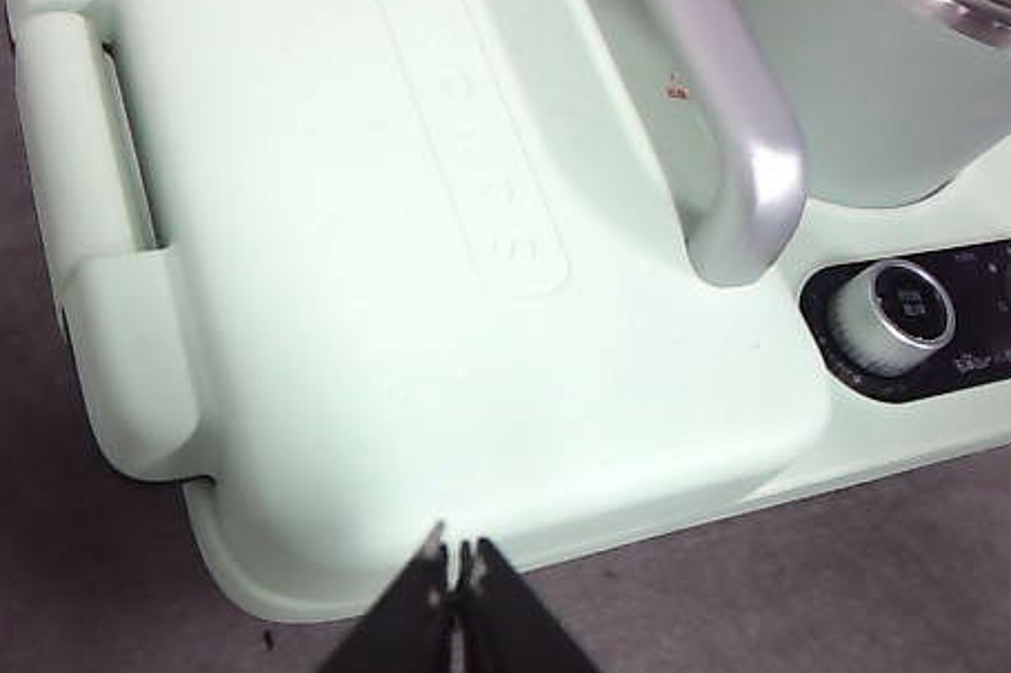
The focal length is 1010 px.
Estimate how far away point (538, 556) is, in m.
0.256
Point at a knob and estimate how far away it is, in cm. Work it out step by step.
Location: (892, 318)
Edges: (843, 349), (940, 284)
Span in the image = sqrt((940 - 843)^2 + (349 - 284)^2) = 117 px
Real span: about 3.8 cm
Depth = focal length * real span / span in the image = 1010 * 3.8 / 117 = 32.8 cm
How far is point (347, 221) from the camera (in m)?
0.250
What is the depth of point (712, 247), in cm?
27.0
